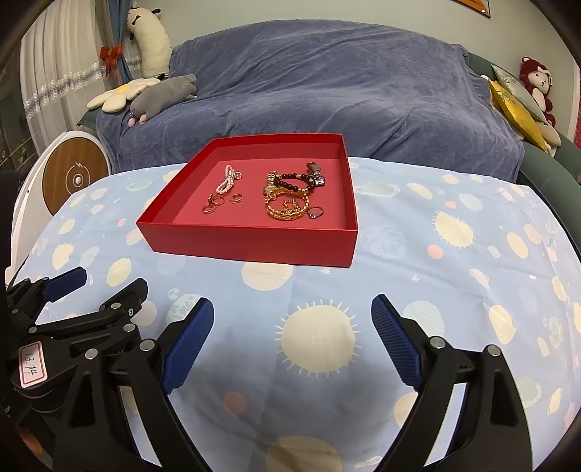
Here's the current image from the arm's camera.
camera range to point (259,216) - 282 mm
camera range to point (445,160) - 696 mm
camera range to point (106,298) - 196 mm
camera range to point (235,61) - 1032 mm
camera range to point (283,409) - 127 mm
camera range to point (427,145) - 692 mm
